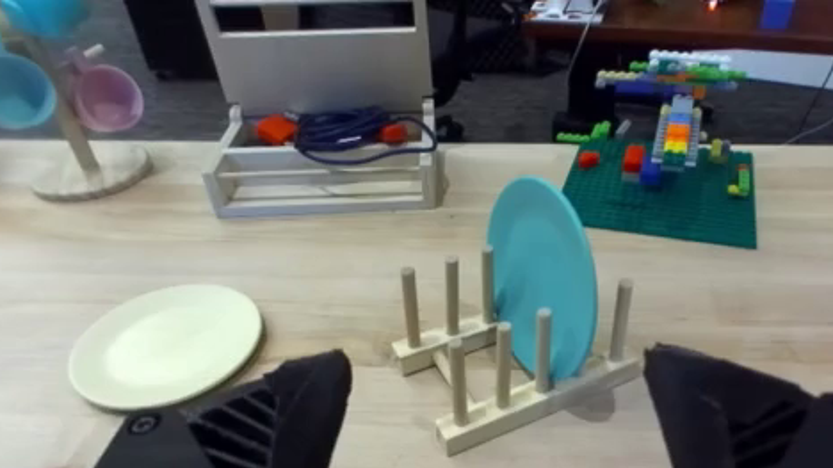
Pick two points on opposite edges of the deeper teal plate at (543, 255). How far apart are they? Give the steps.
True span ≈ 10.9 cm
Opposite edges: (533, 179), (555, 379)
Span in pixels = √((555 - 533)² + (379 - 179)²) = 201 px
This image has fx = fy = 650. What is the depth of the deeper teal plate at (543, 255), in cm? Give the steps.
Depth = focal length · true span / span in pixels = 650 · 10.9 / 201 = 35.2 cm
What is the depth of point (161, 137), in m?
2.734
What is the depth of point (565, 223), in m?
0.321
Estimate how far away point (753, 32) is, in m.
1.217
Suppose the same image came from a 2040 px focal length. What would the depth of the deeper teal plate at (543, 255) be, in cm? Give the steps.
Depth = focal length · true span / span in pixels = 2040 · 10.9 / 201 = 110.6 cm
